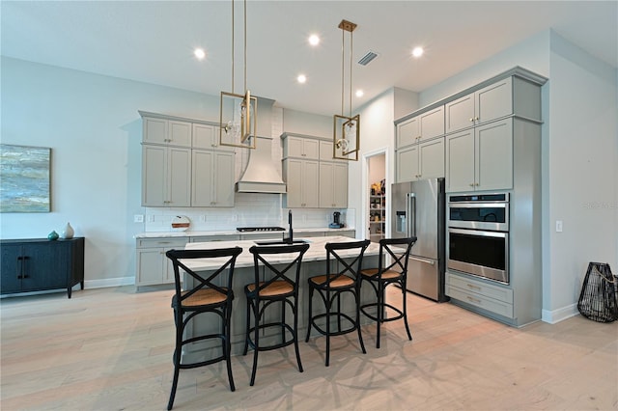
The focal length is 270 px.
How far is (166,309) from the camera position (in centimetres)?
346

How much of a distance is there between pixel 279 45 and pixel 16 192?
14.3 feet

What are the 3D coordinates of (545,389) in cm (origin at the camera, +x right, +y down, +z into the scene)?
(174, 135, 196)

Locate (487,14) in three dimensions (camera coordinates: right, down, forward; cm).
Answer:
(195, -209, 291)

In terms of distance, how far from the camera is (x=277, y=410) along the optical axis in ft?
5.68

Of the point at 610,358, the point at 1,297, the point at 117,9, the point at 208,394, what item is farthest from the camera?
the point at 1,297

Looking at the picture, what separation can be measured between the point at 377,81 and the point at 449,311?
368 centimetres

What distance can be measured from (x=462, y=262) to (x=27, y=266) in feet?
19.2

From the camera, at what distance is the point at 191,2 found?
2787mm

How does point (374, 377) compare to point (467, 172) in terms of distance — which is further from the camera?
point (467, 172)

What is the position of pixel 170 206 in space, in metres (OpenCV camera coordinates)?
(-2.38, 0.02, 4.57)

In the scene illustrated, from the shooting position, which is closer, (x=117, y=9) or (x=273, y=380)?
(x=273, y=380)

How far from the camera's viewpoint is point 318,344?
2557 mm

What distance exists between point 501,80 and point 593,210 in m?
2.17

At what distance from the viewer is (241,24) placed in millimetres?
3131

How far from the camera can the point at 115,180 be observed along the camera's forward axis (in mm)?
4445

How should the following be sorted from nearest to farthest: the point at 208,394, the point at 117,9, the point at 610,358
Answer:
the point at 208,394 → the point at 610,358 → the point at 117,9

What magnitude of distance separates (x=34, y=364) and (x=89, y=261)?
94.7 inches

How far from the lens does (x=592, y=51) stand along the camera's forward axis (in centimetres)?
346

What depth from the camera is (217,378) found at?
2.07 metres

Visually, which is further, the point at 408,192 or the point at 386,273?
the point at 408,192

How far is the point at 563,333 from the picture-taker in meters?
2.82

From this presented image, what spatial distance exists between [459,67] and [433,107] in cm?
82
